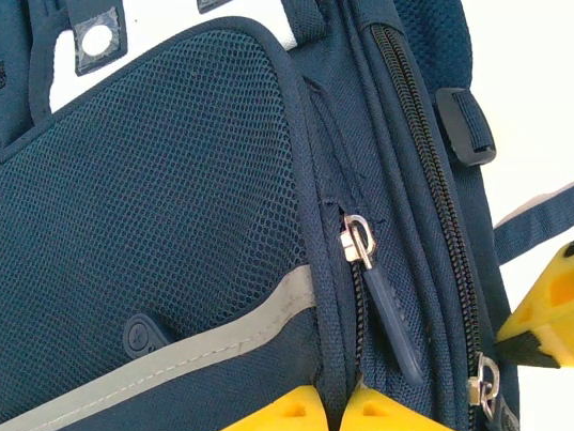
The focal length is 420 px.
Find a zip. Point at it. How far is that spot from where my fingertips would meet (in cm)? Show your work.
Where the fingertips would meet: pixel (337, 410), depth ≈ 9.3 cm
Zip: pixel (399, 68), depth ≈ 14.3 cm
Forward = object depth - fingertip depth = 14.3 - 9.3 = 5.0 cm
Right of the fingertips ≈ 2.2 cm
Down from the fingertips ≈ -9.8 cm
Straight-line distance = √(forward² + right² + down²) = √(5.0² + 2.2² + (-9.8)²) = 11.2 cm
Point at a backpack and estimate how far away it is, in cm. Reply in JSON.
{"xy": [239, 216], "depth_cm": 12.4}
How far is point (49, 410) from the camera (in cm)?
14.3
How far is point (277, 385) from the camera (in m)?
0.115
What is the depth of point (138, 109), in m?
0.143
